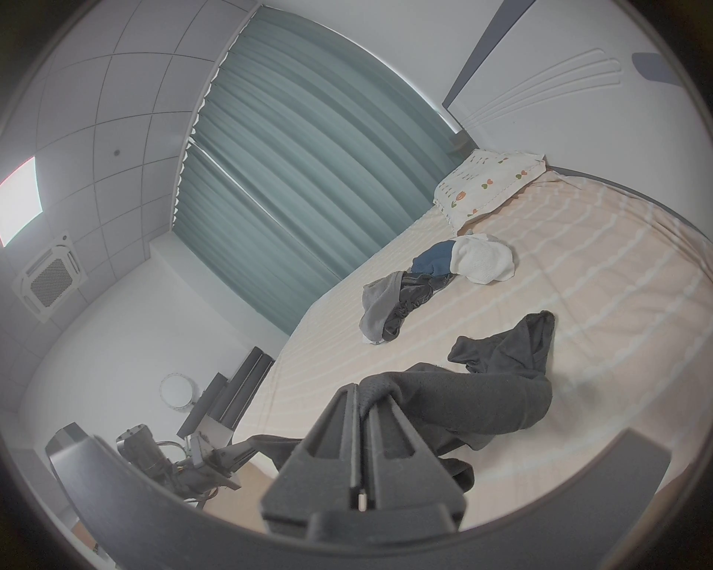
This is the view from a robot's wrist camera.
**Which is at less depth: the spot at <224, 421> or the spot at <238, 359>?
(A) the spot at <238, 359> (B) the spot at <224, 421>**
(B) the spot at <224, 421>

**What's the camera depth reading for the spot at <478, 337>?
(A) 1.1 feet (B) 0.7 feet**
(A) 1.1 feet

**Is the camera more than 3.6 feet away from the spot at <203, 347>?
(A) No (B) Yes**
(B) Yes

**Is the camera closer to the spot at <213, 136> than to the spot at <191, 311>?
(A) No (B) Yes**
(B) Yes

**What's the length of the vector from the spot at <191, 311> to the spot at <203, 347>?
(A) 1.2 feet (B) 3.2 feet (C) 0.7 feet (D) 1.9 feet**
(D) 1.9 feet

